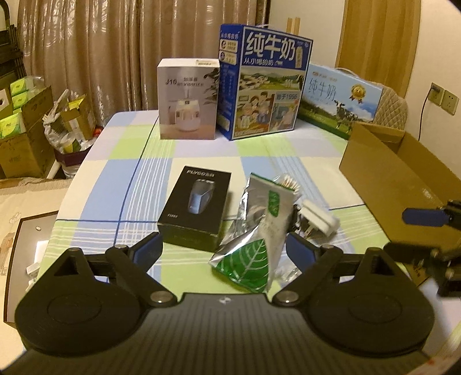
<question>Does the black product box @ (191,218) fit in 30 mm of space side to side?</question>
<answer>No</answer>
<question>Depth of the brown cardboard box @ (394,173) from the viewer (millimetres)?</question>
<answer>The brown cardboard box @ (394,173) sits about 289 mm away.</answer>
